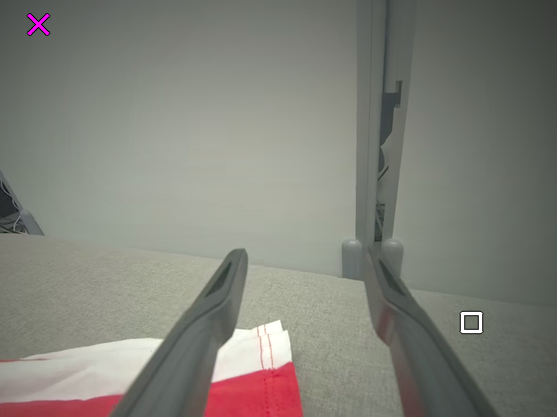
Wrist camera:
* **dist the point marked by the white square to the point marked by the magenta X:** 828mm.
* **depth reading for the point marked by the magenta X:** 575mm.
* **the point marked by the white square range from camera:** 191mm.
